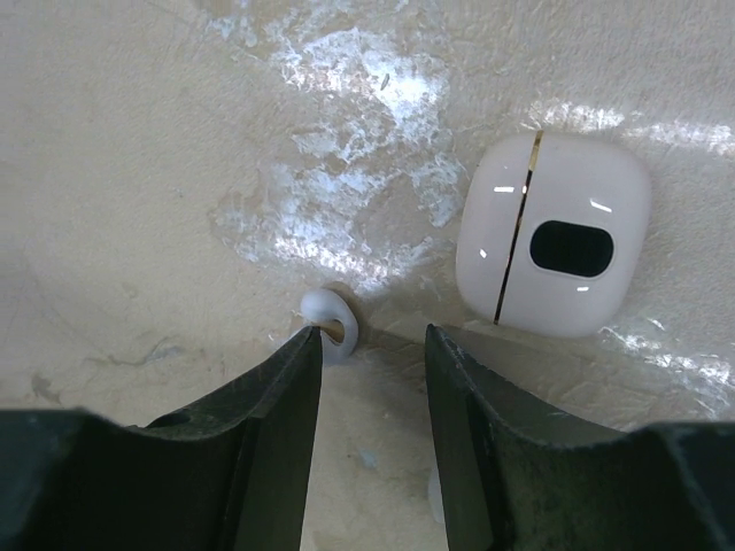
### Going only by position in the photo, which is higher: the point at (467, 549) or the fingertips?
The fingertips.

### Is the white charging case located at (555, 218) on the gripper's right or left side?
Right.

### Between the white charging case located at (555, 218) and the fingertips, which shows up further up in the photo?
The white charging case located at (555, 218).

